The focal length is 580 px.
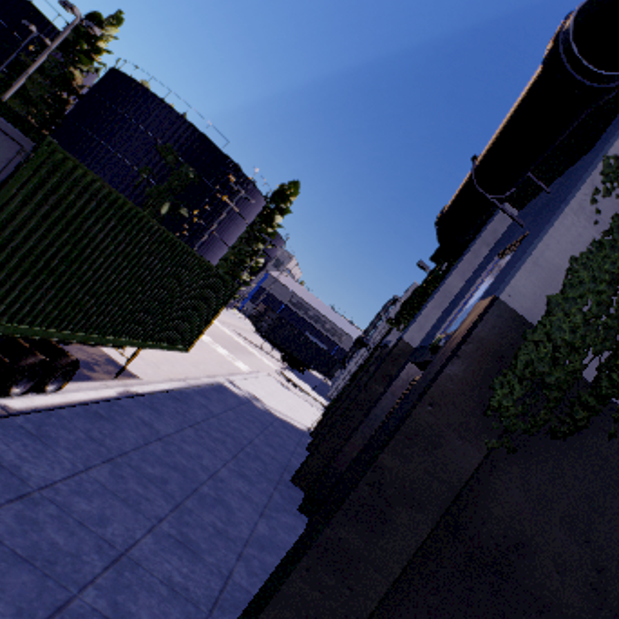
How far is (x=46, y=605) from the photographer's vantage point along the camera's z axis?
5.64 meters

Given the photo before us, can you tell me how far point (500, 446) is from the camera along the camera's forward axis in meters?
5.75

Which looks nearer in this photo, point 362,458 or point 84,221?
point 362,458

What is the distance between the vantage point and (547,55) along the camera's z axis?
7.79 meters

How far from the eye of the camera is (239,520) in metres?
10.7

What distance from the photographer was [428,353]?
12.4 m

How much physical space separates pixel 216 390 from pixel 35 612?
50.8 ft

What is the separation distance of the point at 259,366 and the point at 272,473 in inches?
1051

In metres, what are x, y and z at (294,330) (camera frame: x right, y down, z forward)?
(-1.10, 2.18, 59.15)

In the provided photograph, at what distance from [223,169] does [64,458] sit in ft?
162

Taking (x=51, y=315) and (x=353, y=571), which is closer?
(x=353, y=571)

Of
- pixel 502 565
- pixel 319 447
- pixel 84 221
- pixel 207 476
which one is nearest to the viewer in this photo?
pixel 502 565

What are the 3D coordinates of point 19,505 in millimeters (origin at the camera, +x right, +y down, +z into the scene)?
(-3068, 2154, 6881)

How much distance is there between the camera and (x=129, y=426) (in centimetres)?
1160

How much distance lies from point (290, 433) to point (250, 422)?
3.68 m

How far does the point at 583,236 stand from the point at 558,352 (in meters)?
1.38

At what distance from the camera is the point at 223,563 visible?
28.4 ft

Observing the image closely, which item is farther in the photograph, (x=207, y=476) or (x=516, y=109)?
(x=207, y=476)

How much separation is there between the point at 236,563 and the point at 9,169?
19.9 ft

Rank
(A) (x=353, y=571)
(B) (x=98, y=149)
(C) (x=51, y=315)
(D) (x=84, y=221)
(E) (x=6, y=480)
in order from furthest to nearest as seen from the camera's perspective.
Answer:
(B) (x=98, y=149) > (C) (x=51, y=315) > (D) (x=84, y=221) > (E) (x=6, y=480) > (A) (x=353, y=571)

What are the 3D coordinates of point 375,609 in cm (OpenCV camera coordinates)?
(70, 310, 583)

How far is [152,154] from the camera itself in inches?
2125

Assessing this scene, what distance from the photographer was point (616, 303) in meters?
5.80
